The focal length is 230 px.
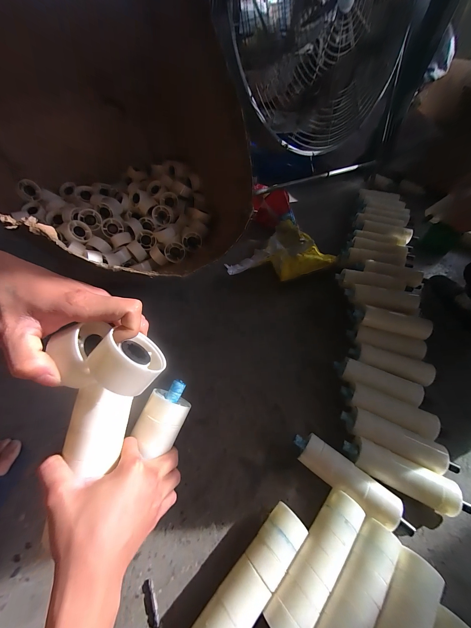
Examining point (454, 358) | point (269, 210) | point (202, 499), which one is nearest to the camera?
point (202, 499)

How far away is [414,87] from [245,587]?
2.194 metres

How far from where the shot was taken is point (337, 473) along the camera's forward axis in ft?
1.428

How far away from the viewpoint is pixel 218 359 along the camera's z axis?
637 millimetres

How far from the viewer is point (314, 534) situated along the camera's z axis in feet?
1.281

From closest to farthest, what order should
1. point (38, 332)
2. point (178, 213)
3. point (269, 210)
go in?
point (38, 332) → point (178, 213) → point (269, 210)

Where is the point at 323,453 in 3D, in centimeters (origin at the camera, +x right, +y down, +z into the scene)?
(16.9, 26.9, 45.0)

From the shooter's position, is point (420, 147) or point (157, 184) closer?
point (157, 184)

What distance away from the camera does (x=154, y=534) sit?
41.4 cm

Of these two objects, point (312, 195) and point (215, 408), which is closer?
point (215, 408)

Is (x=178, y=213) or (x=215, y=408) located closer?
(x=215, y=408)

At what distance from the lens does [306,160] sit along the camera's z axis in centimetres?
117.9

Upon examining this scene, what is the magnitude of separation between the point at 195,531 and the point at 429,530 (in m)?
0.438

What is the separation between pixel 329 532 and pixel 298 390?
26.5 centimetres

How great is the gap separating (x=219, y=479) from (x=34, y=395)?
46.5 centimetres

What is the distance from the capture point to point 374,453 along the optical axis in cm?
47.7

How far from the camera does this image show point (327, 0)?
780 mm

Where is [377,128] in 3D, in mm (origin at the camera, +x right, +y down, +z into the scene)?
(810, -1053, 1327)

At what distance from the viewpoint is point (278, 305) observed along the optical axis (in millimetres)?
803

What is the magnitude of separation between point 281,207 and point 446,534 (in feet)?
3.515

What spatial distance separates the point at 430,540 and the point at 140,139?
1.196m

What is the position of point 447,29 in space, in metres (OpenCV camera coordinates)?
(1.054, -1.418, 1.163)

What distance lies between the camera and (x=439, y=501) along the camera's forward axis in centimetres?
42.4
